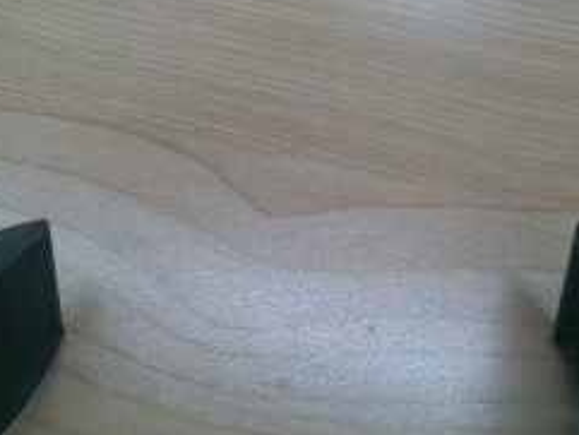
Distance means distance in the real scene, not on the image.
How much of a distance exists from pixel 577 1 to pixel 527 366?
10.0 centimetres

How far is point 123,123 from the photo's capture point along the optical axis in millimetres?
116

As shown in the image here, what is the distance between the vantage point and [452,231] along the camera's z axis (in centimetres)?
10.8

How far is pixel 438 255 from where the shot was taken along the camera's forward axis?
10.5 centimetres

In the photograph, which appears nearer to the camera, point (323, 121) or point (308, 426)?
point (308, 426)

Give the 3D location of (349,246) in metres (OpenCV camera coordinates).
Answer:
(0.012, 0.006, 0.105)

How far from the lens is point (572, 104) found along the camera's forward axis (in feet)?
0.407

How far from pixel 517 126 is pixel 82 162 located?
0.319 feet

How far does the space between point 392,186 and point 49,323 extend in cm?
7.1

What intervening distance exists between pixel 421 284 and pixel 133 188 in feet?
0.202

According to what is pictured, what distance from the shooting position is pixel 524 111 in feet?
0.402

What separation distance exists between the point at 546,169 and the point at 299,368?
69mm

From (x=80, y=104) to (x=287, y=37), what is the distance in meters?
0.053

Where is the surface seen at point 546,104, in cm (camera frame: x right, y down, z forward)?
(5.9, -2.6, 12.4)

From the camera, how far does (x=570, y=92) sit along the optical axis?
0.126m

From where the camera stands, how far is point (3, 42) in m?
0.125

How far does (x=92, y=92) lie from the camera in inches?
4.68

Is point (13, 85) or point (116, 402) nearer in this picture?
point (116, 402)

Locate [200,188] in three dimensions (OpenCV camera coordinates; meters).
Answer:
(-0.019, -0.006, 0.109)

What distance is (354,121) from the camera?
11.9 centimetres
